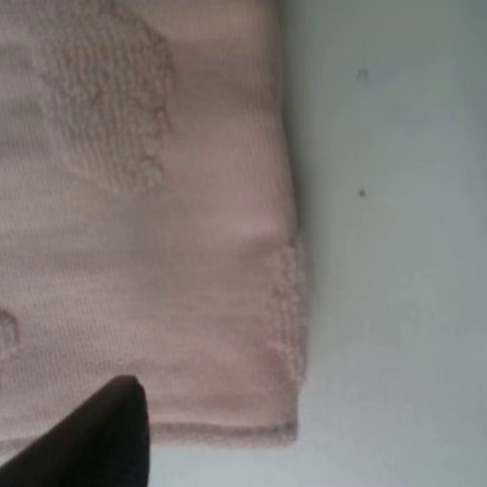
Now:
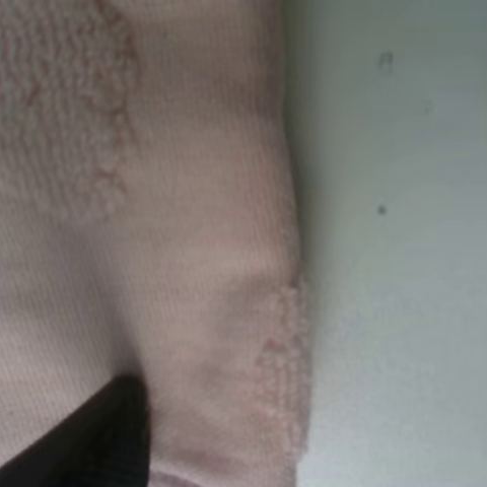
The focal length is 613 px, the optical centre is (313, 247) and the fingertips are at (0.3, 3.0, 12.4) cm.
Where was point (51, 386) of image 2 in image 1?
[97, 334]
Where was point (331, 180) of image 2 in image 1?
[321, 172]
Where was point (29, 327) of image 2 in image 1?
[85, 282]
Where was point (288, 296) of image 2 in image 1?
[288, 254]
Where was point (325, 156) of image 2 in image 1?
[316, 153]
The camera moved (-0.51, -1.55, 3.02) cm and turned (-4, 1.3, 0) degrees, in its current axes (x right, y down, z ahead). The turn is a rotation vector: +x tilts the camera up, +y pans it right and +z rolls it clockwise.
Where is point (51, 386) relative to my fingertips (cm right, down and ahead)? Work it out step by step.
Same point in image 1: (97, 334)
Lens distortion: small
Without the rotation = (97, 334) rotated by (4, -1.3, 0) degrees = (83, 291)
Disparity in y = 291 − 386 = -95 px
Pixels from centre = 291 − 247 = 44 px
Depth = (focal length × move down − pixels from centre × move ahead) ÷ disparity = (613 × (-1.55) − 44 × 3.02) ÷ (-95) = (-950.15 − 132.88) ÷ (-95) = -1083.03 ÷ (-95) = 11.4 cm
Right of the camera = (x − centre x) × depth ÷ focal length = (51 − 313) × 11.4 ÷ 613 = -4.9 cm
Down from the camera = (y − centre y) × depth ÷ focal length = (386 − 247) × 11.4 ÷ 613 = 2.6 cm
Offset = (right, down, depth) − fingertips = (-4.9, 2.6, 11.4) − (0.3, 3.0, 12.4) = (-5.2, -0.4, -1.0) cm
Would closing now pinch that exact spot? no
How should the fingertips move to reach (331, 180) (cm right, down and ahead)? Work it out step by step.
Same point in image 1: (321, 172)
Lens distortion: small
Without the rotation = (321, 172) rotated by (4, -1.3, 0) degrees = (307, 128)
Disparity in y = 128 − 180 = -52 px
Pixels from centre = 128 − 247 = -119 px
Depth = (focal length × move down − pixels from centre × move ahead) ÷ disparity = (613 × (-1.55) − (-119) × 3.02) ÷ (-52) = (-950.15 − (-359.38)) ÷ (-52) = -590.77 ÷ (-52) = 11.4 cm
Right of the camera = (x − centre x) × depth ÷ focal length = (331 − 313) × 11.4 ÷ 613 = 0.3 cm
Down from the camera = (y − centre y) × depth ÷ focal length = (180 − 247) × 11.4 ÷ 613 = -1.2 cm
Offset = (right, down, depth) − fingertips = (0.3, -1.2, 11.4) − (0.3, 3.0, 12.4) = (0.0, -4.2, -1.0) cm
Would closing now pinch that exact spot? no
